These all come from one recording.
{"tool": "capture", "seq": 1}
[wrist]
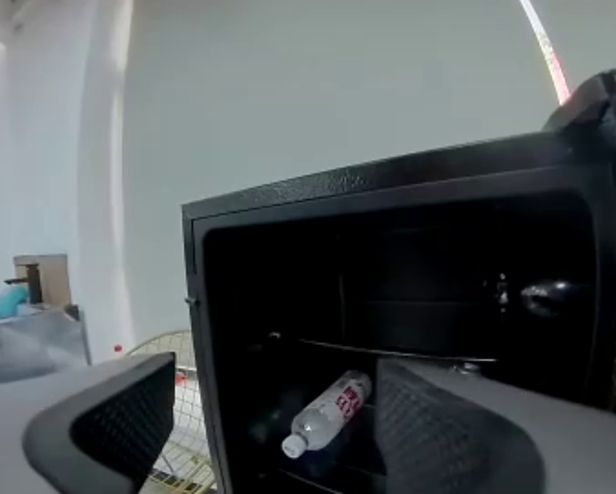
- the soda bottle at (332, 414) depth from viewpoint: 15.3 inches
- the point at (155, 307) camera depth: 38.4 inches
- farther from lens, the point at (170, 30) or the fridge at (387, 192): the point at (170, 30)
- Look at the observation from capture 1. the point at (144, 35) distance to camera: 34.9 inches
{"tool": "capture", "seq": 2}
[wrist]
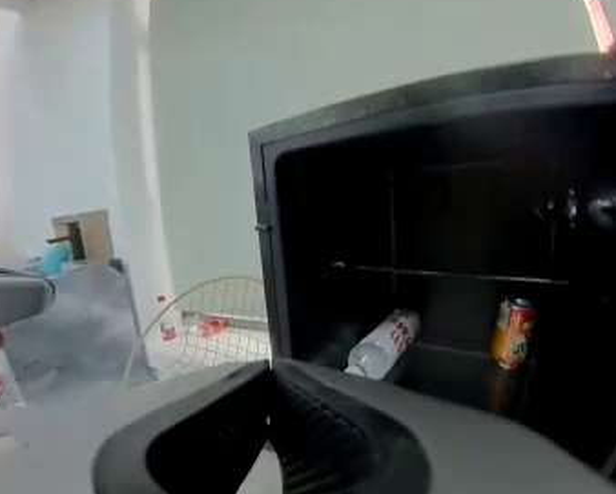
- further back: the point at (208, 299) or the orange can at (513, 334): the point at (208, 299)
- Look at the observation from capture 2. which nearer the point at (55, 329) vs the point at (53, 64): the point at (55, 329)
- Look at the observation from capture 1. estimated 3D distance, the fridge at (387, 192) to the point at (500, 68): 33.9 inches
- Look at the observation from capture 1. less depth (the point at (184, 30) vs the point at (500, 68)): the point at (500, 68)
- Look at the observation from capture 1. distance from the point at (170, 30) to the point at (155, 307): 45.6 inches
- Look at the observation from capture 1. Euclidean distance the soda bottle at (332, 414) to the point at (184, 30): 51.8 inches
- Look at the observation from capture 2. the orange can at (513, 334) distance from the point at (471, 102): 15.0 inches
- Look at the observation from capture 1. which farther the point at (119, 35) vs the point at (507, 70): the point at (119, 35)
